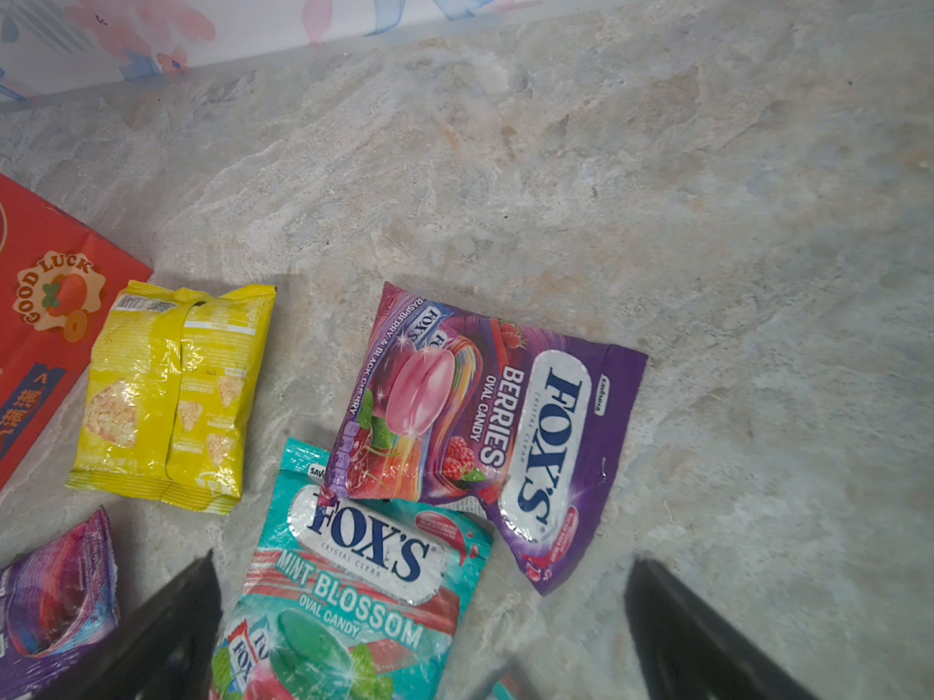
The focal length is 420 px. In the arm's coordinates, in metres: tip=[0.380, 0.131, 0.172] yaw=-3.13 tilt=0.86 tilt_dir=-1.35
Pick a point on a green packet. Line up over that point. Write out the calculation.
Green packet: pixel (363, 578)
Spot straight below the gripper: (484, 542)
Offset right in the image ≈ -0.061 m
Offset up in the image ≈ -0.015 m
Image right, in the arm's axes = (cos(yaw), sin(yaw)) = (cos(-3.13), sin(-3.13)) = (-1.000, -0.012)
Image up, in the arm's axes = (-sin(yaw), cos(yaw)) = (0.012, -1.000)
Move = offset right * image right + offset up * image up = -0.061 * (-1.000, -0.012) + (-0.015) * (0.012, -1.000) = (0.061, 0.016) m
Target = tip + move = (0.380, 0.131) + (0.061, 0.016) = (0.441, 0.147) m
Distance to move = sqrt(0.061^2 + 0.016^2) = 0.063 m
Lined up already (within 0.02 m)? 0.063 >= 0.02, so no
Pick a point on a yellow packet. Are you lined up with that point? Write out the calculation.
Yellow packet: pixel (177, 350)
Spot straight below the gripper: (484, 542)
Offset right in the image ≈ -0.199 m
Offset up in the image ≈ 0.112 m
Image right, in the arm's axes = (cos(yaw), sin(yaw)) = (cos(-3.13), sin(-3.13)) = (-1.000, -0.012)
Image up, in the arm's axes = (-sin(yaw), cos(yaw)) = (0.012, -1.000)
Move = offset right * image right + offset up * image up = -0.199 * (-1.000, -0.012) + 0.112 * (0.012, -1.000) = (0.200, -0.110) m
Target = tip + move = (0.380, 0.131) + (0.200, -0.110) = (0.580, 0.021) m
Distance to move = sqrt(0.200^2 + (-0.110)^2) = 0.228 m
Lined up (within 0.02 m)? 0.228 >= 0.02, so no
